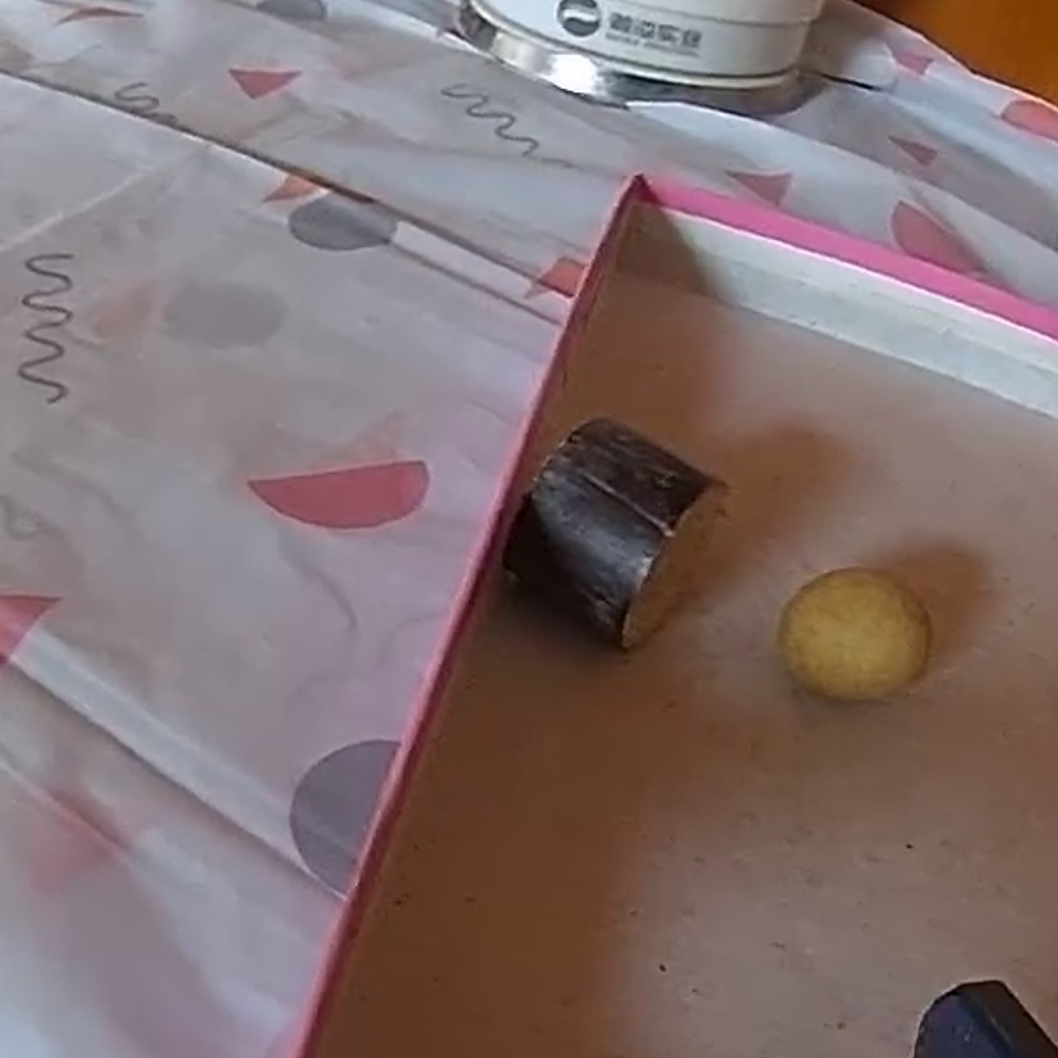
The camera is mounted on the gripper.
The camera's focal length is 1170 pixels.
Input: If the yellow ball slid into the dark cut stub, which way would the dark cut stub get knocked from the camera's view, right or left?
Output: left
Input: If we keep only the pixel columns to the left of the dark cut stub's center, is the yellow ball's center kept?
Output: no
